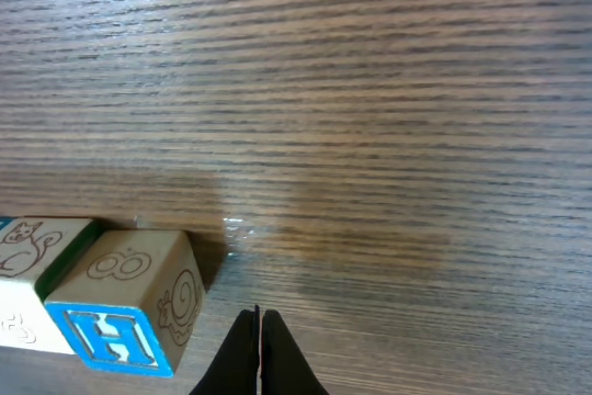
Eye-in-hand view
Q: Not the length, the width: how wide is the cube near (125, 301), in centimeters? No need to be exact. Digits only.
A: 4
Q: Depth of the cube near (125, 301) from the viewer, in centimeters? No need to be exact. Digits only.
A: 9
